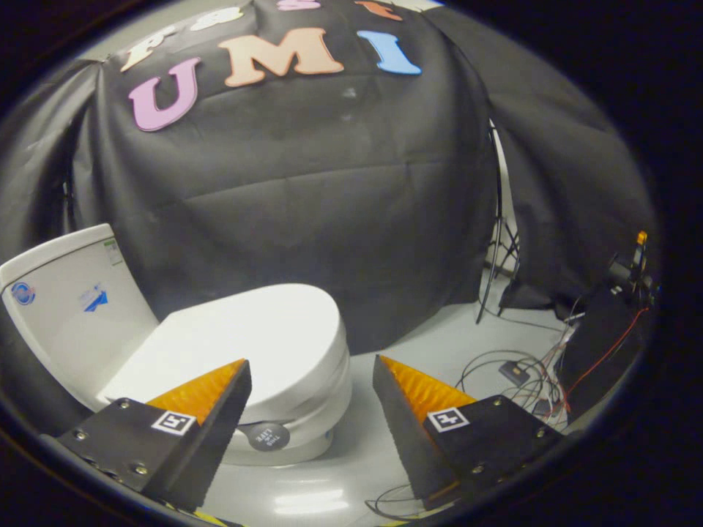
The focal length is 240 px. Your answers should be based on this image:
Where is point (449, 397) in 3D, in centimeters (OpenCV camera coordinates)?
(5.0, 7.1, 9.1)

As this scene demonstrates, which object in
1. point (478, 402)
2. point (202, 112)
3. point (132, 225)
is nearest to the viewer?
point (478, 402)

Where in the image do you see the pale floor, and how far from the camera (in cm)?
(419, 343), 75.4 cm

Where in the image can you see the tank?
[68,307]

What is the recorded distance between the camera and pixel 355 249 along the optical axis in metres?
0.721

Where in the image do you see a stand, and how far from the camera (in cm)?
(496,241), 81.5 cm

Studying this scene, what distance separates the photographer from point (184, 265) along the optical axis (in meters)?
0.660

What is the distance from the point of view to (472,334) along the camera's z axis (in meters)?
0.746

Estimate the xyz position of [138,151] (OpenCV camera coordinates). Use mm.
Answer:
(-700, -468, 482)

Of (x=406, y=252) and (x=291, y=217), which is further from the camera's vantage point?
(x=406, y=252)

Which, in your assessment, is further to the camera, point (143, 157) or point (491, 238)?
point (491, 238)

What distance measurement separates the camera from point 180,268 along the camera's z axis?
66.1 cm

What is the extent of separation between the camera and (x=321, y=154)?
2.042 feet

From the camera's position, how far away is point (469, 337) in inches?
28.71

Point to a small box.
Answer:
[526, 377]

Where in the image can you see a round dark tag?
(269, 437)

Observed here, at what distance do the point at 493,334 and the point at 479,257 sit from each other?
1.091ft

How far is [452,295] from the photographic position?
89.2 centimetres

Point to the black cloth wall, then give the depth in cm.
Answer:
(309, 204), 66.1 cm

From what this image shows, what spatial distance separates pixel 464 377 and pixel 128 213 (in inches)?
48.96

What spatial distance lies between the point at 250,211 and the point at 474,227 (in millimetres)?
756

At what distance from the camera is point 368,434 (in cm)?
41.9

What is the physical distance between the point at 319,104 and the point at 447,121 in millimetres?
422
